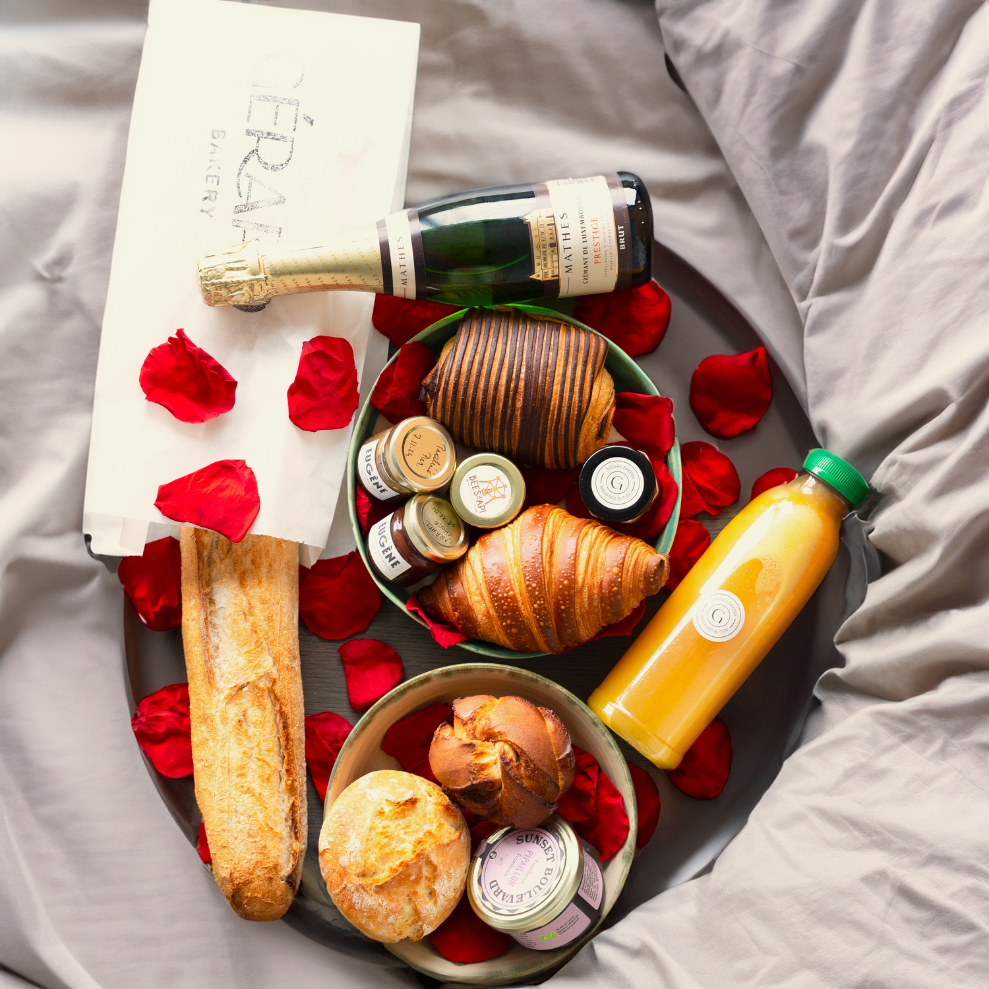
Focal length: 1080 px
Q: Estimate how far from the lens the sparkling wine bottle at (x=460, y=247) is. Roughly is fine. Answer in a sentence.
A: It's about 70 cm away.
Q: Estimate how far from the lens the green ceramic bowl at (x=436, y=341) is. Roughly is fine. Answer in a sentence.
A: It's about 73 cm away.
Q: Estimate how far from the lens the butter croissant at (x=545, y=581) is. Roughly is fine. Answer in a sentence.
A: It's about 67 cm away.
Q: Estimate how far from the lens the chocolate striped pastry at (x=523, y=389) is. Roughly is fine. Answer in a sentence.
A: It's about 69 cm away.
Q: Estimate how far from the lens the orange juice bottle at (x=727, y=610) is. Roughly is fine. Answer in a sentence.
A: It's about 70 cm away.
Q: Would you mind estimating how wide the chocolate striped pastry at (x=523, y=389) is? Roughly is fine. Tell me briefly.
A: Best guess: 9 cm.
Q: The sparkling wine bottle at (x=460, y=247) less wide than 20 cm? (Y/N)
A: Y
